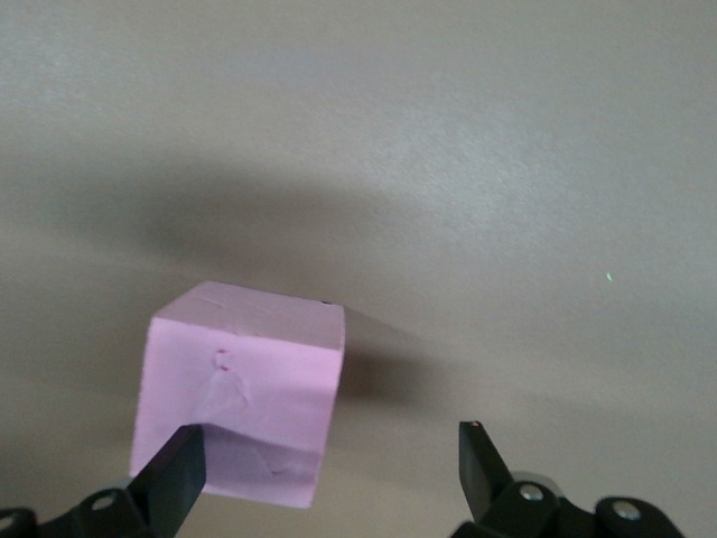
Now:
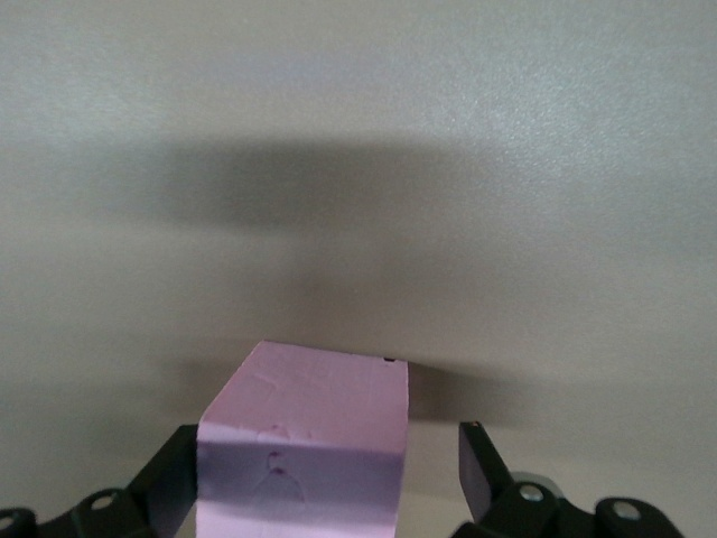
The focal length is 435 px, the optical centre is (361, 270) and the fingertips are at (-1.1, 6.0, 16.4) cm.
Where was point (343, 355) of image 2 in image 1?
[285, 296]
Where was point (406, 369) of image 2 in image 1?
[342, 309]
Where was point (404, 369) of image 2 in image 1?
[341, 309]
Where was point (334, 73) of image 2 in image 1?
[330, 74]
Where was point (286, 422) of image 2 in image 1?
[234, 326]
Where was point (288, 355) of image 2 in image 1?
[233, 291]
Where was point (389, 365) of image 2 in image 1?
[326, 306]
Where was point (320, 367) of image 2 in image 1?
[264, 300]
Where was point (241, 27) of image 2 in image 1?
[259, 22]
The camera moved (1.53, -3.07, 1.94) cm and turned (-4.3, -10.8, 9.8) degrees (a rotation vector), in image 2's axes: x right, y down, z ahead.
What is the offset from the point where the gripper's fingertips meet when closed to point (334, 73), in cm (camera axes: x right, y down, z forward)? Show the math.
In image 1: (330, 74)
Lens distortion: small
Corrected for the turn = (330, 74) rotated by (4.3, 10.8, -9.8) degrees = (375, 35)
Disparity in x = 375 - 334 = 41 px
Pixels from centre = 375 - 361 = 14 px
Depth = (focal length * move right - pixels from centre * move ahead) / disparity = (435 * 1.53 - 14 * 1.94) / 41 = (665.55 - 27.16) / 41 = 638.39 / 41 = 15.6 cm
Right of the camera = (x - centre x) * depth / focal length = (334 - 361) * 15.6 / 435 = -1.0 cm
Down from the camera = (y - centre y) * depth / focal length = (73 - 270) * 15.6 / 435 = -7.1 cm
From the fingertips = (right, down, depth) - fingertips = (-1.0, -7.1, 15.6) - (-1.1, 6.0, 16.4) = (0.1, -13.1, -0.8) cm
Between the fingers? no
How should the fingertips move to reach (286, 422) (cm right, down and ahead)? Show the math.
In image 1: (234, 326)
Lens distortion: small
Corrected for the turn = (234, 326) rotated by (4.3, 10.8, -9.8) degrees = (328, 305)
Disparity in y = 305 - 422 = -117 px
Pixels from centre = 305 - 270 = 35 px
Depth = (focal length * move down - pixels from centre * move ahead) / disparity = (435 * (-3.07) - 35 * 1.94) / (-117) = (-1335.45 - 67.9) / (-117) = -1403.35 / (-117) = 12.0 cm
Right of the camera = (x - centre x) * depth / focal length = (286 - 361) * 12.0 / 435 = -2.1 cm
Down from the camera = (y - centre y) * depth / focal length = (422 - 270) * 12.0 / 435 = 4.2 cm
From the fingertips = (right, down, depth) - fingertips = (-2.1, 4.2, 12.0) - (-1.1, 6.0, 16.4) = (-1.0, -1.8, -4.4) cm
Between the fingers? no
